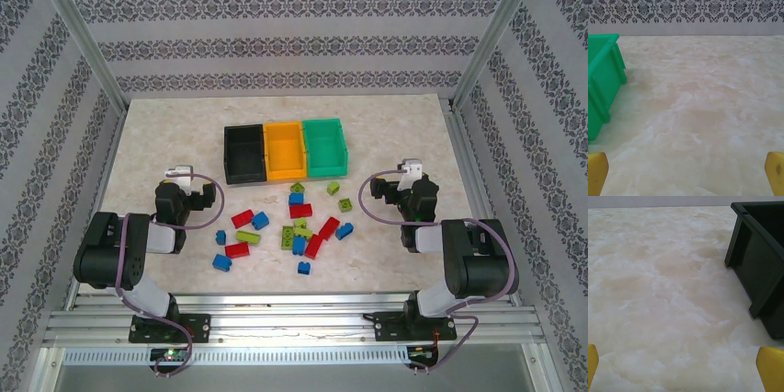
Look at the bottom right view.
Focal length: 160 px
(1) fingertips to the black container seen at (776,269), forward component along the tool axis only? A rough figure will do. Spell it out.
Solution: Six centimetres.
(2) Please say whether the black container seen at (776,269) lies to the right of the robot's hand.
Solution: Yes.
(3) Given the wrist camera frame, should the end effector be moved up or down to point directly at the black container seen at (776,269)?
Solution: Up.
